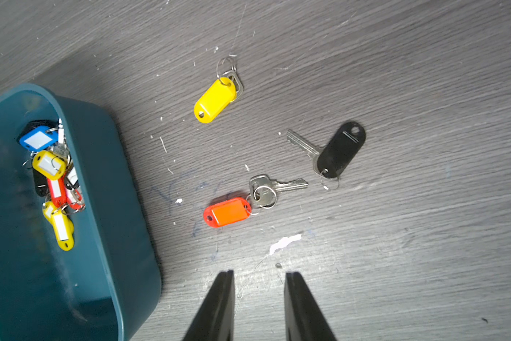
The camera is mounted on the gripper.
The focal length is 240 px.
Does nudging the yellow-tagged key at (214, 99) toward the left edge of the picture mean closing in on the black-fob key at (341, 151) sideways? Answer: no
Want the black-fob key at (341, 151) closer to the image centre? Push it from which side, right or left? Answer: right
